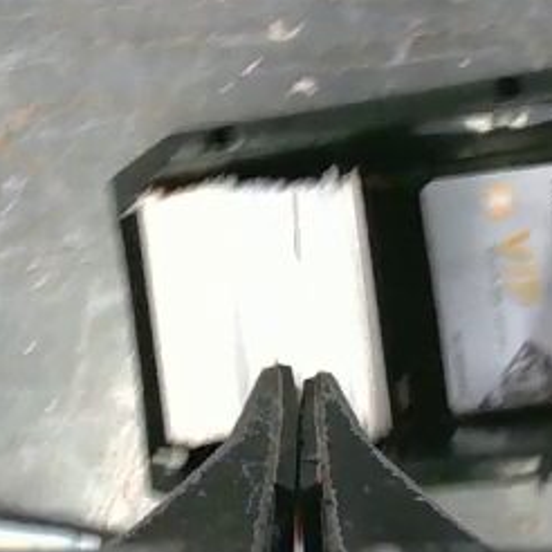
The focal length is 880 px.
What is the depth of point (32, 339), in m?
0.367
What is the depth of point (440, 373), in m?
0.338
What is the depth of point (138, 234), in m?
0.306
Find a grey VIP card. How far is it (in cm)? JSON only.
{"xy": [506, 243], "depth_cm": 33.7}
